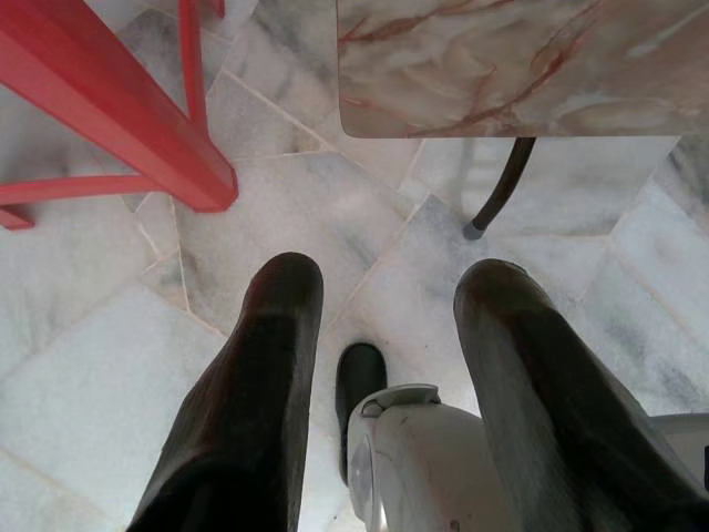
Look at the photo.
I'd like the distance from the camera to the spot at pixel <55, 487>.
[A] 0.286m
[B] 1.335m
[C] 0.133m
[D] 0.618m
[D]
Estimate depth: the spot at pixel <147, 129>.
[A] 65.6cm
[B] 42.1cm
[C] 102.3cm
[B]
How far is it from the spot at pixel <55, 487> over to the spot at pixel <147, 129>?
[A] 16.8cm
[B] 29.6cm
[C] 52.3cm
[C]
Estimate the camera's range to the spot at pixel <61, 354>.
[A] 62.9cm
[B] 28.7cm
[A]
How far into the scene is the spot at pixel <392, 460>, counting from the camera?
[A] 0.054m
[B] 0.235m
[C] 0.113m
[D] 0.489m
[B]
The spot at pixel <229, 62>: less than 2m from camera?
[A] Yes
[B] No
[A]
